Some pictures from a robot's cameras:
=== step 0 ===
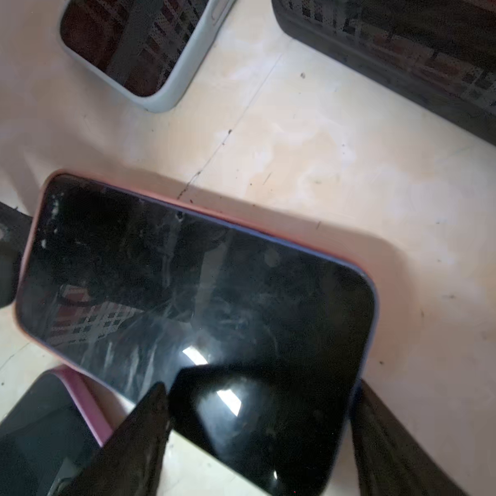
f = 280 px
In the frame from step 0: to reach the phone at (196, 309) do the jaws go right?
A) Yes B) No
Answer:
B
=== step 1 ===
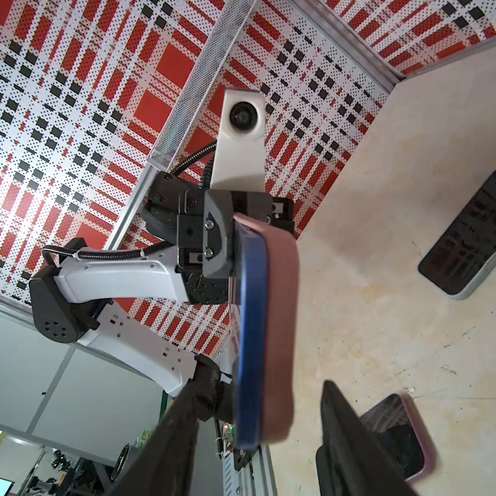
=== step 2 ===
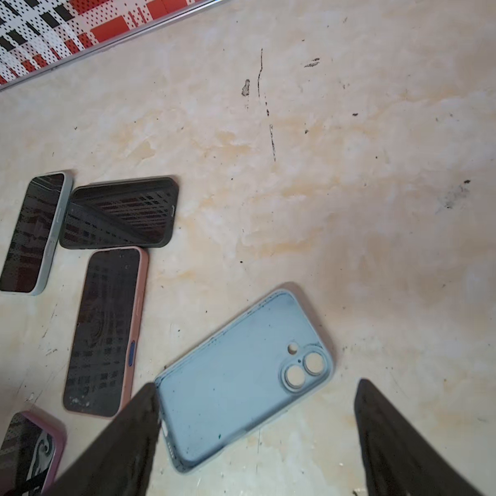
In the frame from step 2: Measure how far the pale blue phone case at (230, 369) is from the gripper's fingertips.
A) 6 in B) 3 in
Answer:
A
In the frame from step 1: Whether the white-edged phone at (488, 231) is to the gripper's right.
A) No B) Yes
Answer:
B
